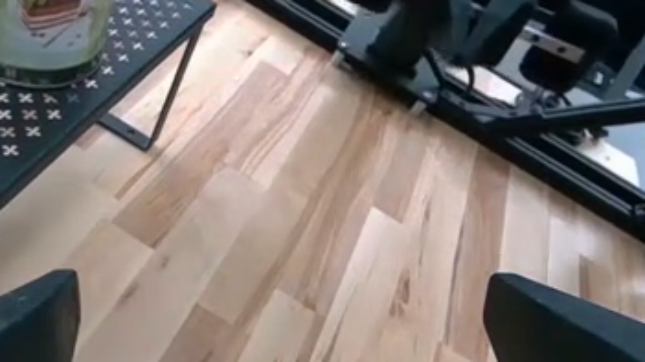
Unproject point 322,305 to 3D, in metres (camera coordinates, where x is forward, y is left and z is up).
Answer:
(0.453, 0.001, -0.095)

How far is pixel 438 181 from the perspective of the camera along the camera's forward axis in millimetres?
648

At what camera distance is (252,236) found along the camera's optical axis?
46.6 cm

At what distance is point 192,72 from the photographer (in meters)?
0.57

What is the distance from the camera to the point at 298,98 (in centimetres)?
62.6

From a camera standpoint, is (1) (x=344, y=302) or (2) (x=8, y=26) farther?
(1) (x=344, y=302)

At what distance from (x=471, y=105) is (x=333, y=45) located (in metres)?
0.18

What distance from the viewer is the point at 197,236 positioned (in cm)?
43.9

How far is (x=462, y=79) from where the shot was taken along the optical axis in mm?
796

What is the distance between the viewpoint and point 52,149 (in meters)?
0.26

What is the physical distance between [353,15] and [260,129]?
0.918 ft

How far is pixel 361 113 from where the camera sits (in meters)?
0.67

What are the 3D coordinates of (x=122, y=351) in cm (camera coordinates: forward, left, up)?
(35.0, 12.3, -10.6)

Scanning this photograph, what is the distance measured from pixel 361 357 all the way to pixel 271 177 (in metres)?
0.17

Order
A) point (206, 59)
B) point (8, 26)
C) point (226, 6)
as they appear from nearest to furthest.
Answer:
point (8, 26) < point (206, 59) < point (226, 6)

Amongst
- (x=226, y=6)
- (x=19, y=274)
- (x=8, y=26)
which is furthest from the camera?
(x=226, y=6)

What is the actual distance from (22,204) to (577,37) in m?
0.41

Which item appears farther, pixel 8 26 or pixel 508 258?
pixel 508 258

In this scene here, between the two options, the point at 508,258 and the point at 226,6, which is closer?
the point at 508,258

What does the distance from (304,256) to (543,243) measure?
0.30 m

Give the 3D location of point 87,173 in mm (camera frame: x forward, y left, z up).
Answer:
(428, 177, 6)

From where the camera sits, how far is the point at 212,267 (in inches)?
16.77

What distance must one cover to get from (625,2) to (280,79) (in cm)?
167.1
